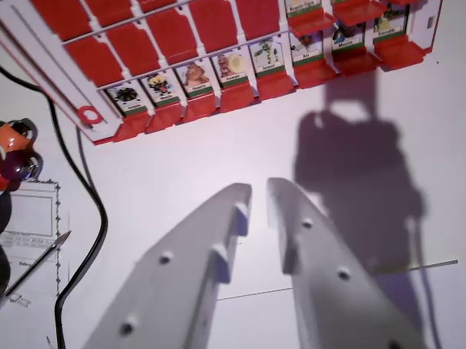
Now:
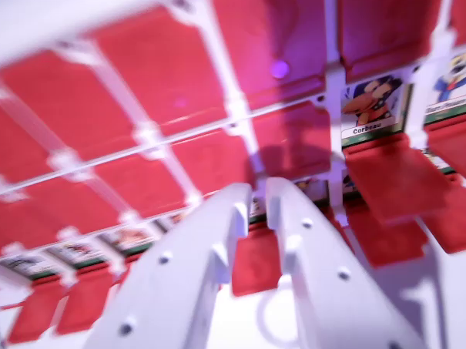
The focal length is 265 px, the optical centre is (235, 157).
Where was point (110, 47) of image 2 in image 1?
out of view
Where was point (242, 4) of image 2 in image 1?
out of view
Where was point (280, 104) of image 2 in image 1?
out of view
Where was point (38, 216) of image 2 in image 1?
[148, 44]
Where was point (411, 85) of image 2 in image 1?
out of view
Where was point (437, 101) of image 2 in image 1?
out of view
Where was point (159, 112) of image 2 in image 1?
out of view
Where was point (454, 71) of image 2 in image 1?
out of view
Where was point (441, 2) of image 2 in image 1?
out of view
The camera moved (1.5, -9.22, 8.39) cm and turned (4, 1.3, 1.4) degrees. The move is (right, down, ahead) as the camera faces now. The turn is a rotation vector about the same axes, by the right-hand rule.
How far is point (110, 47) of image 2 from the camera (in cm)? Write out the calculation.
Match in image 1: out of view, so can't triangulate
Estimated depth: about 7.0 cm
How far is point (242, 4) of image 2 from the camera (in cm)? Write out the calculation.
Match in image 1: out of view, so can't triangulate
Estimated depth: about 6.6 cm
